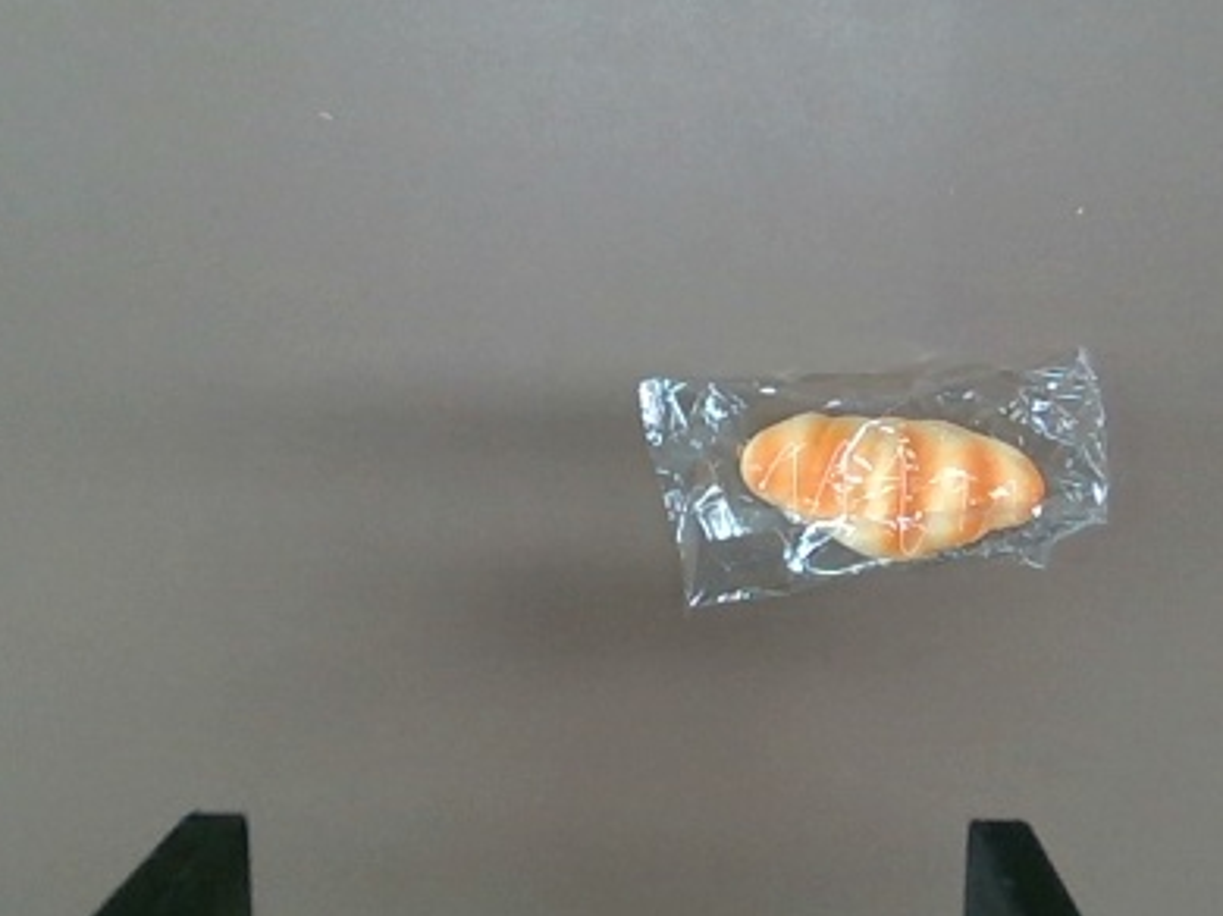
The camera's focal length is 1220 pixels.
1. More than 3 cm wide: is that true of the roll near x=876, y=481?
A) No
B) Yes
B
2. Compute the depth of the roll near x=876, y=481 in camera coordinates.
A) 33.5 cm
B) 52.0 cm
B
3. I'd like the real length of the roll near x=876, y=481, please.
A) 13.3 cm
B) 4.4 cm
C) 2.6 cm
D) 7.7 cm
A
